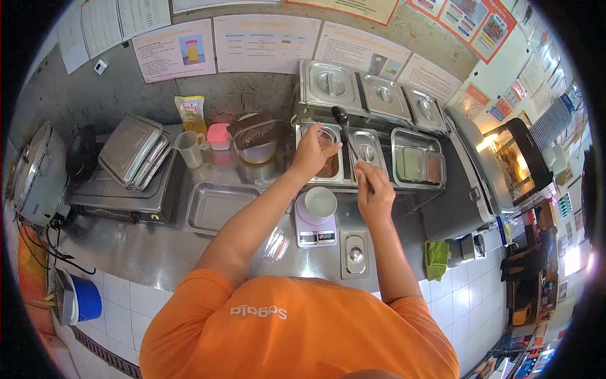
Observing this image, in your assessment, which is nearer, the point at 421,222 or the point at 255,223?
the point at 255,223

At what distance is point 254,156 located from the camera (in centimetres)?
75.8

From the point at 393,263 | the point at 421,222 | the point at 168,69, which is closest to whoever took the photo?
the point at 393,263

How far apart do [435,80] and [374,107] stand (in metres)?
0.36

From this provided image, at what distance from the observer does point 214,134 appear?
699mm

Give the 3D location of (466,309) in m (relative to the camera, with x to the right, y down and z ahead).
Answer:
(1.990, 1.386, 1.360)

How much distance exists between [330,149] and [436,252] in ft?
2.39

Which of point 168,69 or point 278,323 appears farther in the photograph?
point 168,69

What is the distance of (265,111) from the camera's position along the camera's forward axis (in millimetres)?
705

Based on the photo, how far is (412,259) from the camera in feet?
2.49

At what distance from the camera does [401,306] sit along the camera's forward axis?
29.9 centimetres

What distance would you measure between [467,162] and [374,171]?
53.4cm

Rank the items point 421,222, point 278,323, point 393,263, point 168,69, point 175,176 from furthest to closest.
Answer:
1. point 421,222
2. point 175,176
3. point 168,69
4. point 393,263
5. point 278,323

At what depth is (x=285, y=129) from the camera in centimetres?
73.2

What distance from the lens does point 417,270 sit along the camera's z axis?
705 mm

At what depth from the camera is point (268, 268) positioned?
603 millimetres

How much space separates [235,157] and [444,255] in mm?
1089

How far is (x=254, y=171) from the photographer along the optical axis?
2.778 feet

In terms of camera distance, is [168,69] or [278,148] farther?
[278,148]

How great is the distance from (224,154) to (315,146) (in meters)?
0.53

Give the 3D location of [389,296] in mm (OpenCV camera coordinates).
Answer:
(193, 222, 349)

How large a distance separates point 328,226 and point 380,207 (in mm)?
361

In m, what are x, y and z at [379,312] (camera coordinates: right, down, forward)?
(0.118, 0.177, 0.234)
